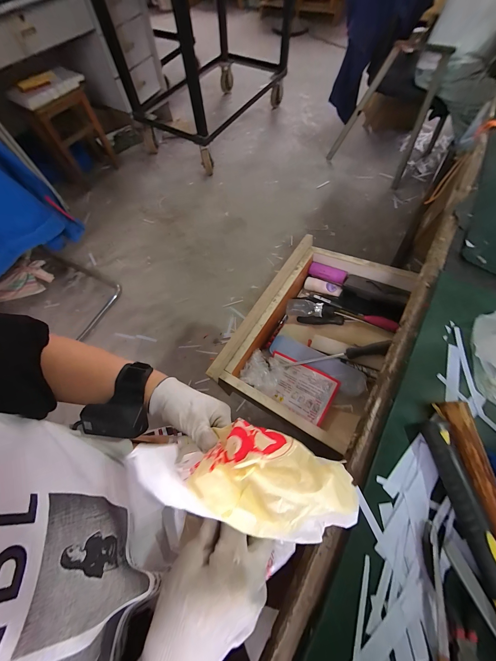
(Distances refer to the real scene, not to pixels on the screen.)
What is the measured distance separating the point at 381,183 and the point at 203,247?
4.599 ft

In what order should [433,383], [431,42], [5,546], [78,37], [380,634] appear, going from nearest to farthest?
[5,546] → [380,634] → [433,383] → [431,42] → [78,37]

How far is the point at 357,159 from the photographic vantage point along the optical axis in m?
1.748

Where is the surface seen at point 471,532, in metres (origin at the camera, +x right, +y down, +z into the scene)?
(0.204, 0.185, 0.211)

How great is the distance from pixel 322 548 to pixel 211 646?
0.120 metres

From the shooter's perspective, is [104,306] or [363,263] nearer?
[363,263]

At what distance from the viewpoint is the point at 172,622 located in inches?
6.36

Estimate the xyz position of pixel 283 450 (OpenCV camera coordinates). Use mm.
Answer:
(29, 98, 188)

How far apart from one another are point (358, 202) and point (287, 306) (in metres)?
1.441

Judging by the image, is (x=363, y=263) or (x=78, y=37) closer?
(x=363, y=263)

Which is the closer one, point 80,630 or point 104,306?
point 80,630

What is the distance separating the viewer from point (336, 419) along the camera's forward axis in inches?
17.23

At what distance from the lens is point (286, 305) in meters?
0.562

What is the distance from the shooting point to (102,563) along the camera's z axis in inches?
5.98

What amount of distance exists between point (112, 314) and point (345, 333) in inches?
44.69

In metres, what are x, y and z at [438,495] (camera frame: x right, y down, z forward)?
(0.196, 0.169, 0.237)

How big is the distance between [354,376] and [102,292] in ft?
4.496

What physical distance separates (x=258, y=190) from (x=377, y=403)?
179.4 centimetres

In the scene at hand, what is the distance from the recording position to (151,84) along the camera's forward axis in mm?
1827

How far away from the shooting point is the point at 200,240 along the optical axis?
145.4 cm

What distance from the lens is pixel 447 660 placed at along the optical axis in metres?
0.189

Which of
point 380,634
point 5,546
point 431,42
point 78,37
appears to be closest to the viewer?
point 5,546

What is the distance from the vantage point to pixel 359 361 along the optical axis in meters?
0.476
